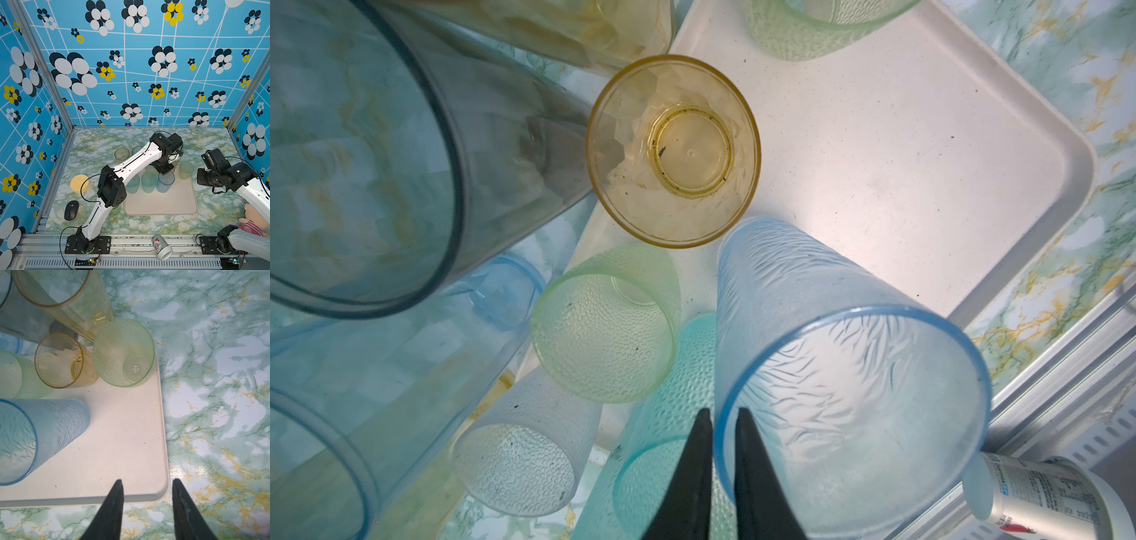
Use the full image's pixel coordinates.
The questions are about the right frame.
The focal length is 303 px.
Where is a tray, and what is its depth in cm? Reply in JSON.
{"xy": [903, 139], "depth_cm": 19.6}
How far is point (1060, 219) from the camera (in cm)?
20.3
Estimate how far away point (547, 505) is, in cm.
18.8
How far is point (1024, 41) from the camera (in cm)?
18.2
